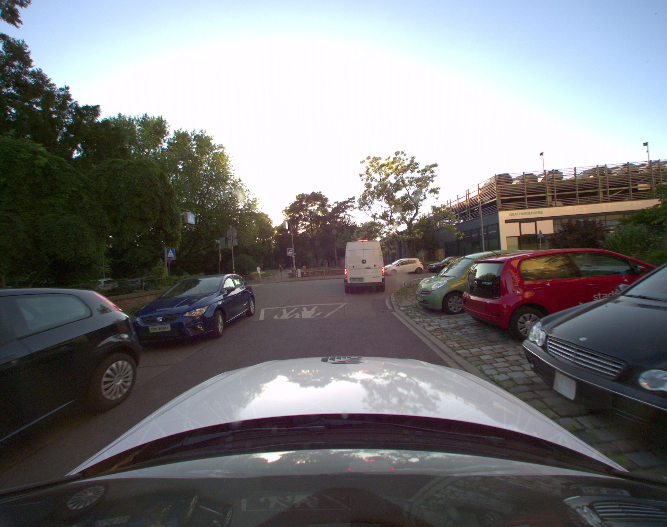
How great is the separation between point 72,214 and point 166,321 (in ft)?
18.4

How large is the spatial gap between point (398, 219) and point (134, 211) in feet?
71.7

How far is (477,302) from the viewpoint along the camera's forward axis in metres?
4.87

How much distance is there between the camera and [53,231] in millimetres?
6751

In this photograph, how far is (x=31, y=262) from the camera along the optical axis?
23.8 ft

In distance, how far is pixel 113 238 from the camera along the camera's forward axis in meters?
9.08

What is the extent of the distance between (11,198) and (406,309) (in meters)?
11.2

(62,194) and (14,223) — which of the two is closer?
(14,223)

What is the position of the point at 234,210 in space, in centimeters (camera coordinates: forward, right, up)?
(2865, -1187, 580)

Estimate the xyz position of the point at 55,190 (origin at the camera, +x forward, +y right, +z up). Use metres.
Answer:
(7.17, -8.11, 2.02)

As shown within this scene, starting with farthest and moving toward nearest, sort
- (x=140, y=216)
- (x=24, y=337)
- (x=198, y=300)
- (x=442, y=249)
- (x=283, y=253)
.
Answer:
(x=283, y=253) → (x=442, y=249) → (x=140, y=216) → (x=198, y=300) → (x=24, y=337)

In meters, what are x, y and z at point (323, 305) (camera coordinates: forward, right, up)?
(9.61, -0.56, -1.64)

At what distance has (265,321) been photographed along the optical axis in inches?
280

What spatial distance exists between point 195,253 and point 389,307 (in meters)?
34.4

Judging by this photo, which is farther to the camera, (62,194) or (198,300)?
(62,194)

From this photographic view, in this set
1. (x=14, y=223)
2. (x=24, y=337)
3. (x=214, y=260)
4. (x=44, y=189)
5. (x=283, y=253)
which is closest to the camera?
(x=24, y=337)

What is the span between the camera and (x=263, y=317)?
773 cm

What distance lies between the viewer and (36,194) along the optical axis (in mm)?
6870

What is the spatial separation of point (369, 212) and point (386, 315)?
21800mm

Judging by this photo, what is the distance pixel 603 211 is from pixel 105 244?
40.0m

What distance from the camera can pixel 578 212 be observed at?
26.4m

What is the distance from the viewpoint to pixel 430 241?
36165mm

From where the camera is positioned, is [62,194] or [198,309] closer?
[198,309]
